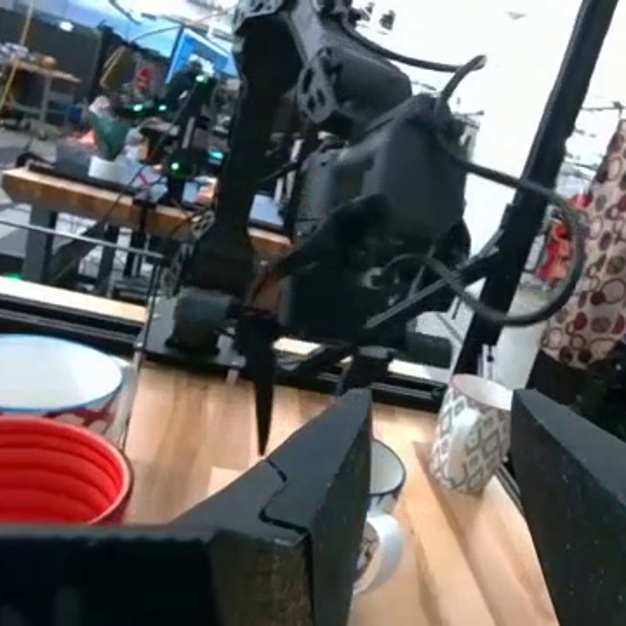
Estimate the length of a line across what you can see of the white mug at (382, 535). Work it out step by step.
Real size ≈ 8.8 cm
Edges: (376, 587), (393, 451)
Apparent size = √((393 − 376)² + (587 − 451)²) = 137 px
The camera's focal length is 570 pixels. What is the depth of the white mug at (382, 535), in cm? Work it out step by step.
Distance from the camera = focal length × real size ÷ apparent size = 570 × 8.8 ÷ 137 = 36.6 cm
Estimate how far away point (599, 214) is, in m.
2.74
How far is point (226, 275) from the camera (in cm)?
63.6
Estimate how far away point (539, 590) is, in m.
0.47
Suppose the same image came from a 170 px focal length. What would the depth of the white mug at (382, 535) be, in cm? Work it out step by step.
Distance from the camera = focal length × real size ÷ apparent size = 170 × 8.8 ÷ 137 = 10.9 cm
